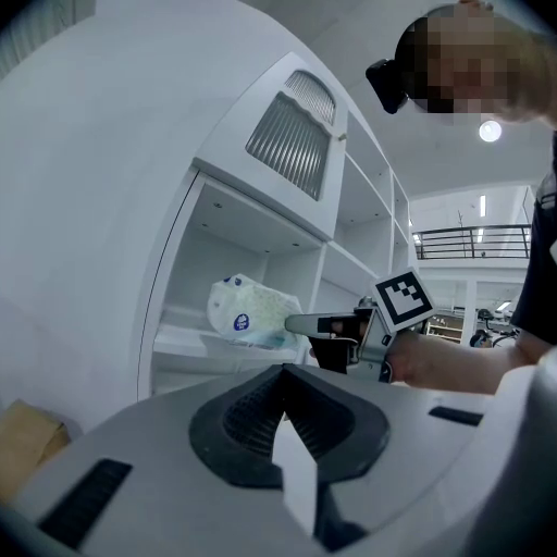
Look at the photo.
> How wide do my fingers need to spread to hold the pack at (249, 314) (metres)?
About 0.087 m across.
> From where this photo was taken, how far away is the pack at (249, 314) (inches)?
Roughly 8.4 in.
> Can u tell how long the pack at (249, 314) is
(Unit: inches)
I'd guess 4.9 in.
